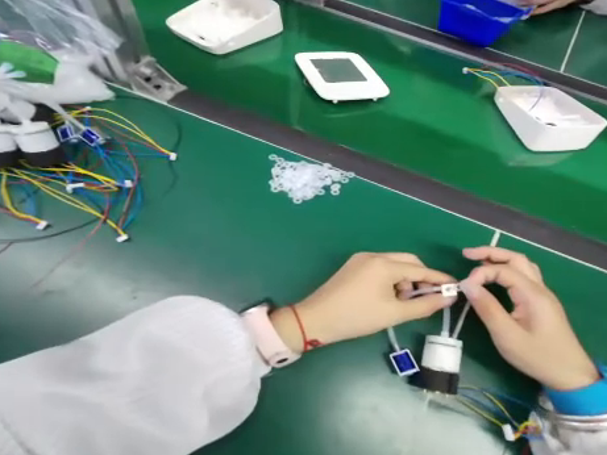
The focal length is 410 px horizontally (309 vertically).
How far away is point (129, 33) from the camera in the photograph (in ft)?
1.276

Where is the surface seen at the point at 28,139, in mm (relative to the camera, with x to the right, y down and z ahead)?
(-231, -103, 377)

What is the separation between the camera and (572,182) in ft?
1.423

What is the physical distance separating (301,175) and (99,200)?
0.584 feet

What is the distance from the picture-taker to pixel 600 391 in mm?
263

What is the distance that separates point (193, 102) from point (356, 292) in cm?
33.5

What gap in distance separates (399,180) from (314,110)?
0.506 ft

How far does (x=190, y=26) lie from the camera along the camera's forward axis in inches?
20.11

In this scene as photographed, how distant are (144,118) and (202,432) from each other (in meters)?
0.367

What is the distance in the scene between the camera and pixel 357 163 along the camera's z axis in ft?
1.375

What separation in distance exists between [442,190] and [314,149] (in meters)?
0.146

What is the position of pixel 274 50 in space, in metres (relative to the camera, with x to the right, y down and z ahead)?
(-0.040, -0.329, 0.543)

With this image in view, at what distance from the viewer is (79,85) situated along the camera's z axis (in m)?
0.422

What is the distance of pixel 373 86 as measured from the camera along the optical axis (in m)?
0.472

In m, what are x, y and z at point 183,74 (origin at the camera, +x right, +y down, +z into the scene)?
(-0.147, -0.254, 0.503)

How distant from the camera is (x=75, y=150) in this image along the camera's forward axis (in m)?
0.411

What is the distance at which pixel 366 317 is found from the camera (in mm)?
291
